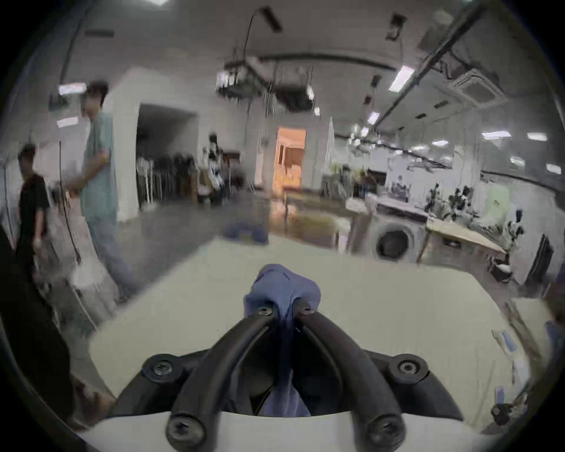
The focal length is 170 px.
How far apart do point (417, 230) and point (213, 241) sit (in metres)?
1.737

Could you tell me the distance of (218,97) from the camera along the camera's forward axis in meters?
4.044

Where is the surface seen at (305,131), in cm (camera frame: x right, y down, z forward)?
(87.0, -358.5, 565.2)

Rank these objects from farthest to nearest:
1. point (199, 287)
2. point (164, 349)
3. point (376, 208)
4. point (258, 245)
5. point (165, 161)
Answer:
point (165, 161)
point (376, 208)
point (258, 245)
point (199, 287)
point (164, 349)

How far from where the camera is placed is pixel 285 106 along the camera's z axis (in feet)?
16.182

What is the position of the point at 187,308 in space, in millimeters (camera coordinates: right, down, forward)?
(-336, 289, 487)

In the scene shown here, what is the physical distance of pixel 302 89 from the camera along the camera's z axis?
384.8 centimetres

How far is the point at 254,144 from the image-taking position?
5.574 m

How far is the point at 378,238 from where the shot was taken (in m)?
1.444

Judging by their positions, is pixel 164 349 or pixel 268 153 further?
pixel 268 153

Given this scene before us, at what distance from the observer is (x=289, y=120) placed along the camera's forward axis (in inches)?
222.94

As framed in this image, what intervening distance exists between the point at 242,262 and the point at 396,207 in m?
1.376

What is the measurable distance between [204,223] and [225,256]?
217.3 cm

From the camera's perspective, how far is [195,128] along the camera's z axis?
3834 mm

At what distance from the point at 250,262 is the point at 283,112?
6.663 metres

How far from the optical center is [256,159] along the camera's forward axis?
18.786 ft

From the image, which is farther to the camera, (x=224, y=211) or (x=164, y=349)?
(x=224, y=211)

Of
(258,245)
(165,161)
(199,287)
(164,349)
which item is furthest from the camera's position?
(165,161)

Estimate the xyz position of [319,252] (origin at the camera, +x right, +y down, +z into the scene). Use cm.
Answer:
(22.4, 15.9, 101.4)

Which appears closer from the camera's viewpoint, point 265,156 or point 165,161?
point 165,161

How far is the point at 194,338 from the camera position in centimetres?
39.0

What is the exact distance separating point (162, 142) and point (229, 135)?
2.356 metres

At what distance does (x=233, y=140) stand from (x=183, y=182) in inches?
98.06
